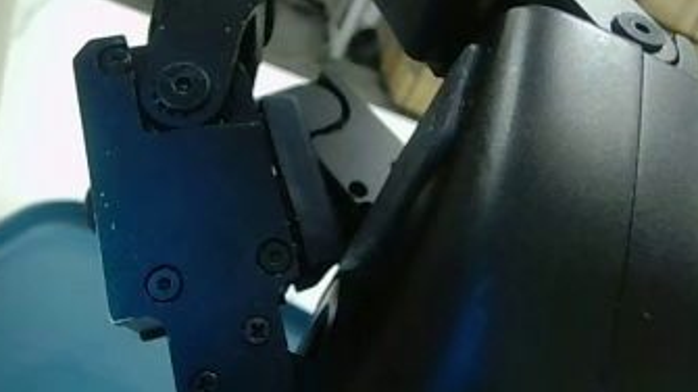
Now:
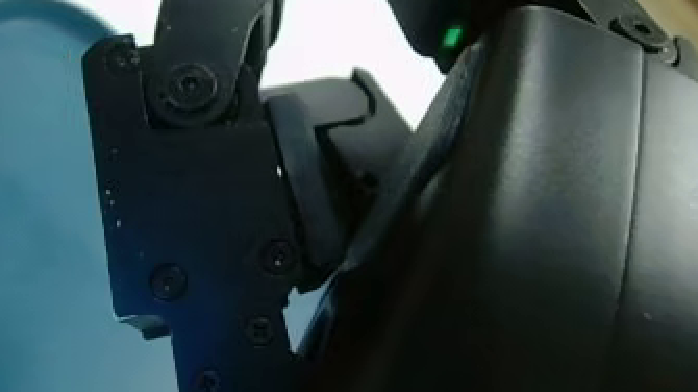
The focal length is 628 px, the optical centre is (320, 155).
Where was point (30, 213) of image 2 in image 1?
[99, 386]
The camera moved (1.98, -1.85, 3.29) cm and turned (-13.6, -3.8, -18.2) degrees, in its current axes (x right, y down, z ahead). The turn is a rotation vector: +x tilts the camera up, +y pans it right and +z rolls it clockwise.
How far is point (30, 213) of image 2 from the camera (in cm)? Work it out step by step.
Same point in image 1: (99, 386)
Lens distortion: small
With the camera's turn undone = (99, 386) rotated by (13.6, 3.8, 18.2) degrees = (119, 159)
Shift in x = 119 − 30 = 89 px
Pixels from centre = 119 − 320 = -201 px
Depth = (focal length × move right − pixels from centre × move ahead) / shift = (628 × 1.98 − (-201) × 3.29) / 89 = (1243.44 − (-661.29)) / 89 = 1904.73 / 89 = 21.4 cm
